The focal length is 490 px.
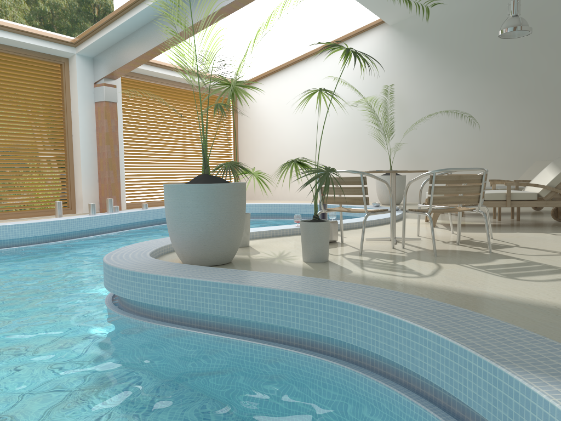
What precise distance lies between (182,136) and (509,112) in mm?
7646

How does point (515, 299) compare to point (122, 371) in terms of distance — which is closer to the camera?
point (122, 371)

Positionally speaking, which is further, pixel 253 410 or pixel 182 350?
pixel 182 350

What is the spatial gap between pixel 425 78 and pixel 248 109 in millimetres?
4969

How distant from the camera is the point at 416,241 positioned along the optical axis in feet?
16.3

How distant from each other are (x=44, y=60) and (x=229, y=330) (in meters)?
8.02

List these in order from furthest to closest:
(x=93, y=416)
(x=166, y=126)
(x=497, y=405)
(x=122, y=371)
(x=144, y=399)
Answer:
1. (x=166, y=126)
2. (x=122, y=371)
3. (x=144, y=399)
4. (x=93, y=416)
5. (x=497, y=405)

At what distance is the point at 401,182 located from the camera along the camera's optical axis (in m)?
10.5

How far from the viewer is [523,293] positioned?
2.80 metres

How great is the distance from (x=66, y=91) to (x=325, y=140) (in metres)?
6.16

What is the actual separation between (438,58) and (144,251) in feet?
29.7

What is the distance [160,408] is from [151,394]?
148 mm

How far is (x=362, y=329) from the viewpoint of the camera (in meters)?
2.30

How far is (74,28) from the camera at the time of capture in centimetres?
1914

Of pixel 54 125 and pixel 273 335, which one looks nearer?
pixel 273 335

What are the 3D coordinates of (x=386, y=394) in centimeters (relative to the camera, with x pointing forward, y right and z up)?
(211, 46, -80)

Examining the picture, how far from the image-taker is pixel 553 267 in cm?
350

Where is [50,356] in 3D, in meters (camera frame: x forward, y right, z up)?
(2.64, -1.25, -0.79)

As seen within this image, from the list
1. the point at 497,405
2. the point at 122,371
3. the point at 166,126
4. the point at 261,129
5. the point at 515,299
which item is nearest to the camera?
the point at 497,405

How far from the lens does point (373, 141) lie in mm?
11810

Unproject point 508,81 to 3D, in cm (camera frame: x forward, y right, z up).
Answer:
(1014, 476, 268)

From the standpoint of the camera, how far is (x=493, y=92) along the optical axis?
1032 cm

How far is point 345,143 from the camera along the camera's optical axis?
12208 mm
